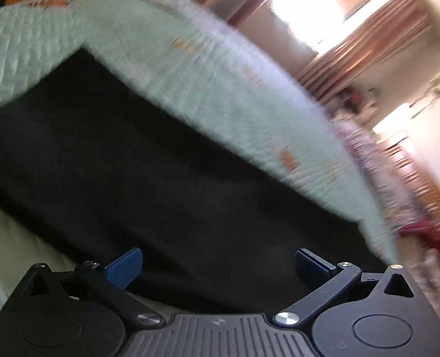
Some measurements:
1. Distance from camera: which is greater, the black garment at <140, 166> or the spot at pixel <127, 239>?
the black garment at <140, 166>
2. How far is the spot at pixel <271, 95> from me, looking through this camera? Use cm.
75.4 cm
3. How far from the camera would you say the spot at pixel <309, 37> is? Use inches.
84.8 in
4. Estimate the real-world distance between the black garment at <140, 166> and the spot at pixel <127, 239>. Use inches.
2.6 in
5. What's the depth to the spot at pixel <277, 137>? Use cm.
51.9 cm
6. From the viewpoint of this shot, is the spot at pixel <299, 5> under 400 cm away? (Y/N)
Y
